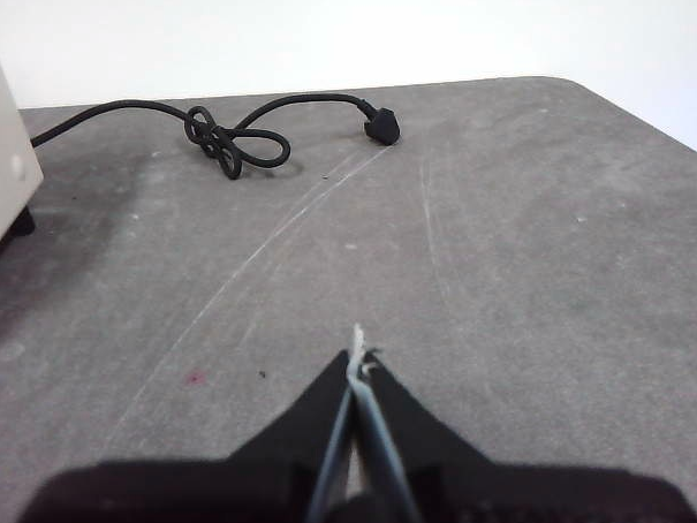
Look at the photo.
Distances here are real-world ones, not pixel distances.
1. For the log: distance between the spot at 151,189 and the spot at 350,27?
Approximately 37 centimeters.
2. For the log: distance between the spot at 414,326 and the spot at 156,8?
Approximately 56 centimeters.
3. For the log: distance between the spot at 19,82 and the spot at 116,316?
Approximately 52 centimeters.
